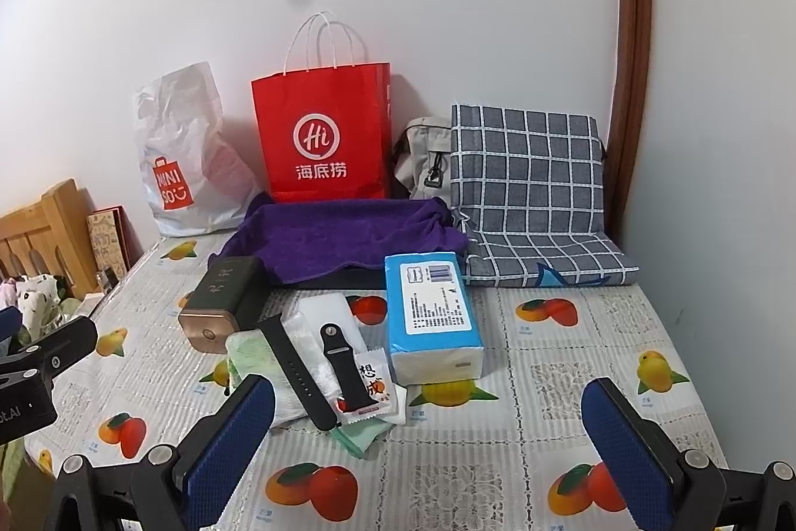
Looking at the picture, what's the actual width of the blue tissue pack at pixel (436, 345)?
A) 9 centimetres
B) 19 centimetres
C) 4 centimetres
A)
Estimate the real-world distance between the blue tissue pack at pixel (436, 345) and the grey checked cushion at pixel (527, 172).
A) 8 centimetres
B) 36 centimetres
C) 17 centimetres
B)
Straight-line distance, the purple towel at pixel (302, 242) to the red paper bag at pixel (325, 122)?
A) 21 centimetres
B) 36 centimetres
A)
From this vantage point, how far off is the purple towel at pixel (302, 242)?
A) 109 centimetres
B) 381 centimetres
C) 204 centimetres
D) 58 centimetres
D)
